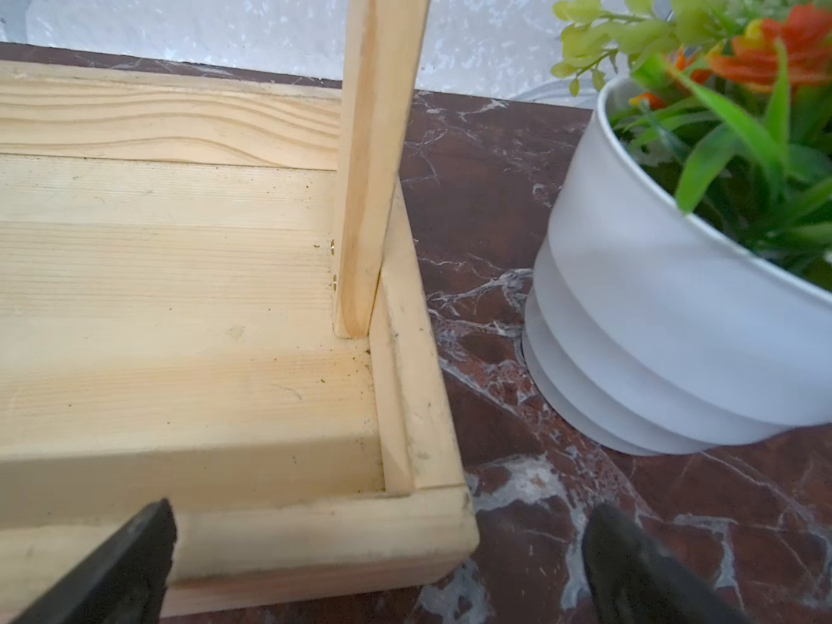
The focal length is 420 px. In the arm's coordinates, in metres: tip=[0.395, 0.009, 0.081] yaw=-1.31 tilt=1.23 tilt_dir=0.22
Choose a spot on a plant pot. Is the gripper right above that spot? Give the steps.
Plant pot: pixel (687, 349)
Spot straight below the gripper: (369, 546)
Offset right in the picture ~ 0.092 m
Offset up in the picture ~ 0.044 m
Picture right, in the arm's axes = (cos(yaw), sin(yaw)) = (cos(-1.31), sin(-1.31)) = (0.258, -0.966)
Picture up, in the arm's axes = (-sin(yaw), cos(yaw)) = (0.966, 0.258)
Move = offset right * picture right + offset up * picture up = 0.092 * (0.258, -0.966) + 0.044 * (0.966, 0.258) = (0.066, -0.078) m
Target = tip + move = (0.395, 0.009) + (0.066, -0.078) = (0.461, -0.069) m
Length of the move = sqrt(0.066**2 + (-0.078)**2) = 0.102 m
Lined up (within 0.02 m)? 0.102 >= 0.02, so no
